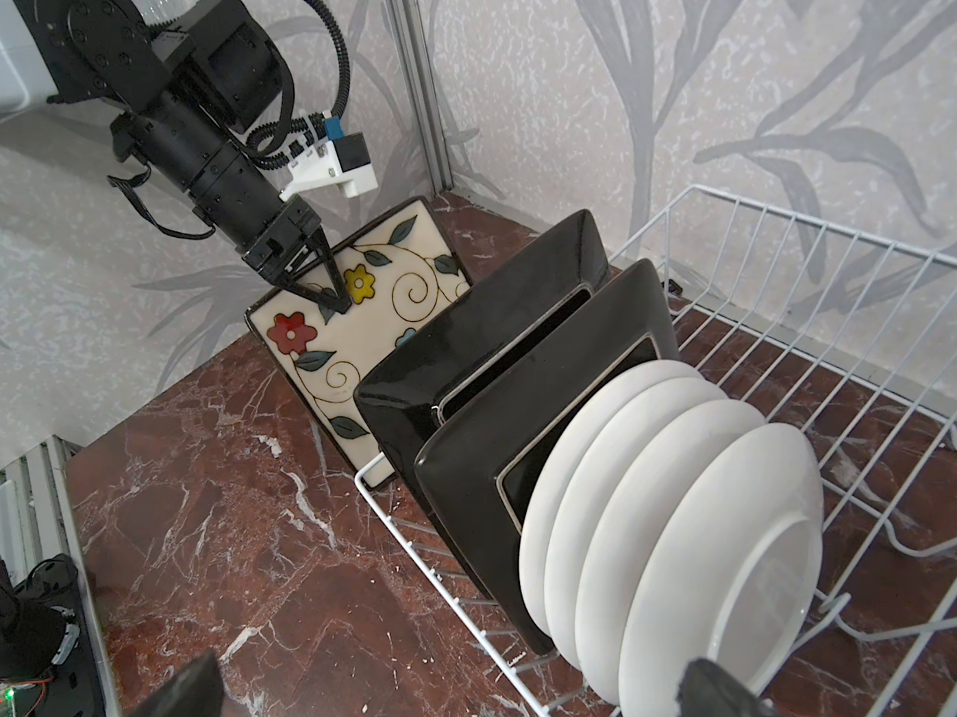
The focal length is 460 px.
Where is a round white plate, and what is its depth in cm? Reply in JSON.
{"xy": [710, 426], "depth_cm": 26.1}
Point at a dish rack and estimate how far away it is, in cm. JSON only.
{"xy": [828, 320], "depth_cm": 48.1}
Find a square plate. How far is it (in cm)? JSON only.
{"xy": [481, 460], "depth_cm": 25.7}
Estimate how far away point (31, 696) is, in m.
0.440
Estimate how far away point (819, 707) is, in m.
0.318
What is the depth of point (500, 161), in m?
0.724
